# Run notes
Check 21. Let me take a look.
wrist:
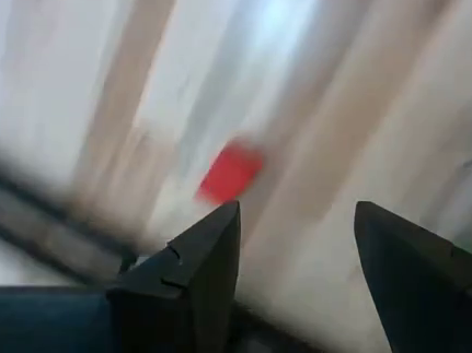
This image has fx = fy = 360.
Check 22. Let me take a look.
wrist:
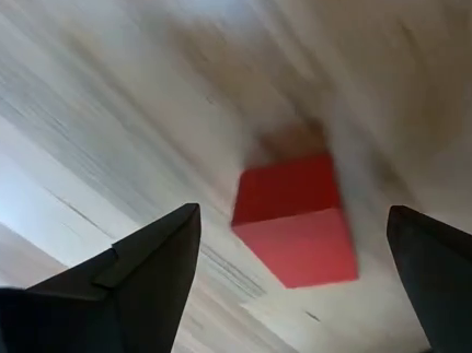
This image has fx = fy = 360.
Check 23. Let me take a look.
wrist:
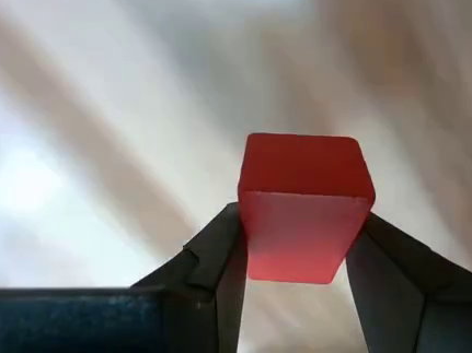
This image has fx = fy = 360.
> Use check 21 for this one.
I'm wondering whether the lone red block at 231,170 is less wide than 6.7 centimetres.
yes
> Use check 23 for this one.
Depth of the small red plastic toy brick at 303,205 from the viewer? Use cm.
Maybe 7.8 centimetres.
